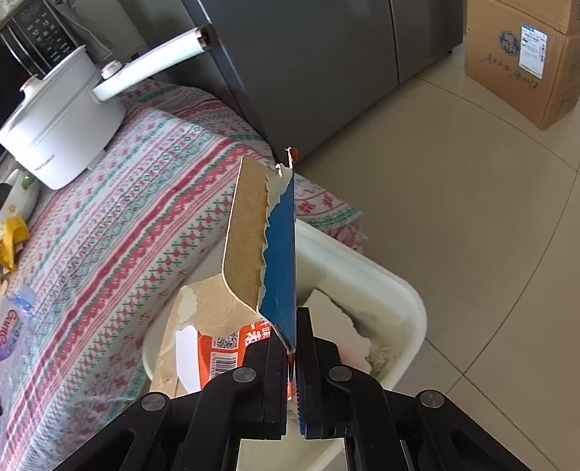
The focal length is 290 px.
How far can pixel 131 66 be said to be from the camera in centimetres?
33.6

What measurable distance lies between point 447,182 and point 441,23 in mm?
535

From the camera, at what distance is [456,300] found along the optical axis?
443 millimetres

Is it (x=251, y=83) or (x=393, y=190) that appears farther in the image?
(x=393, y=190)

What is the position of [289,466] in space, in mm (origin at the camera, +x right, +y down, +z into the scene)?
(-1, 201, 197)

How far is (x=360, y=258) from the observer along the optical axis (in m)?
0.255

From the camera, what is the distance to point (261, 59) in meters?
0.417

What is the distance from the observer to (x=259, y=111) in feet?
1.584

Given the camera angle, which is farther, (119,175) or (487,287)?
(487,287)

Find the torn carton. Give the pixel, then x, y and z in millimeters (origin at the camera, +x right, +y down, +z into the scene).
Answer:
[259, 255], at (-10, 7, 102)

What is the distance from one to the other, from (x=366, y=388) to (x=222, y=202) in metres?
0.229

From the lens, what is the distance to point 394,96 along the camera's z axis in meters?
0.716

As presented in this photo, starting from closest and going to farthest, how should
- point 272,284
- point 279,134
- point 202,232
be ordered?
point 272,284 → point 202,232 → point 279,134

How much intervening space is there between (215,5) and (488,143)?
2.129 feet

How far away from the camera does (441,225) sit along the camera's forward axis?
514mm

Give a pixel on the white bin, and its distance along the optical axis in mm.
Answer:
(403, 288), 231 mm

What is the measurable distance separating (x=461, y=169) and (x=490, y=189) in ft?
0.258

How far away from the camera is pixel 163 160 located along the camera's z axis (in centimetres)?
33.8

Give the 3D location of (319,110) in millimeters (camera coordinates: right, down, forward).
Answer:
(61, -258, 564)
